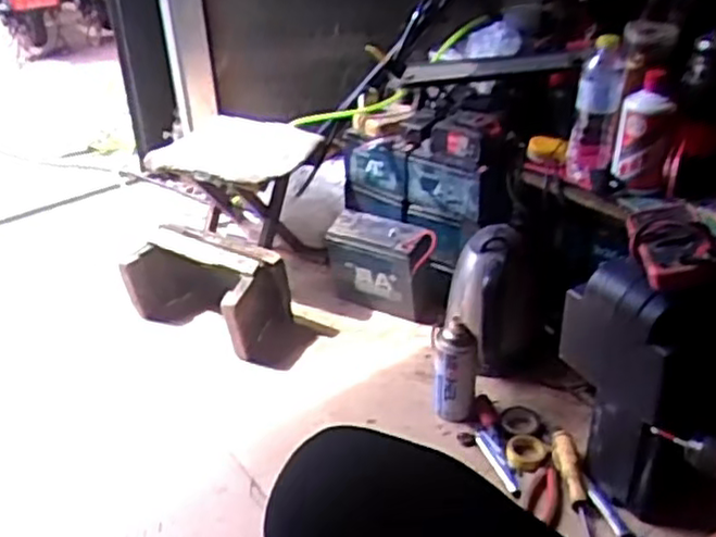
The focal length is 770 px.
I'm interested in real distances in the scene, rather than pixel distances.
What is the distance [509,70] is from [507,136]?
144 mm

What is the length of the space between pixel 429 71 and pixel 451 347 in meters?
0.639

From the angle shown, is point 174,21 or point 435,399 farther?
point 174,21

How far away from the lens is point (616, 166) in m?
1.301

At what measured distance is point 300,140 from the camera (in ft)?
5.021

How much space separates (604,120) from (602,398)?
1.618 ft

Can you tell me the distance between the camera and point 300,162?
155.7 centimetres

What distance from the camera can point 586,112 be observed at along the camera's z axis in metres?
1.278

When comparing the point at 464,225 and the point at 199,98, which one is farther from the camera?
the point at 199,98

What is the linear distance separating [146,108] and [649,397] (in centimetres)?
134.4

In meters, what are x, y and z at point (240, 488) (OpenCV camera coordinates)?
(-0.173, 0.323, 1.135)

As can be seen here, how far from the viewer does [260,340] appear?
4.570ft

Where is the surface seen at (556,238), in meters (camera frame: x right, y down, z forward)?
(0.353, -0.053, 1.384)

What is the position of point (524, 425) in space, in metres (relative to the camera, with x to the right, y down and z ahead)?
(0.260, 0.246, 1.219)

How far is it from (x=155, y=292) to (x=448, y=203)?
58.0 cm

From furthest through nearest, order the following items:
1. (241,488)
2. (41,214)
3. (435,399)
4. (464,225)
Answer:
(41,214) → (464,225) → (435,399) → (241,488)

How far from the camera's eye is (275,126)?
4.984 feet

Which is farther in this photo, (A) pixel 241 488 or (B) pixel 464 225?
(B) pixel 464 225

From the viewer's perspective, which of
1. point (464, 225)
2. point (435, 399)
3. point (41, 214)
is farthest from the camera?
point (41, 214)

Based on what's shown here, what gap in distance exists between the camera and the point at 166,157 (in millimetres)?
1459

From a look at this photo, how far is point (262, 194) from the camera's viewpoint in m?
1.507

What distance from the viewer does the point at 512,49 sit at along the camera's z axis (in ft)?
5.099

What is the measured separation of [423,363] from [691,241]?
1.970ft
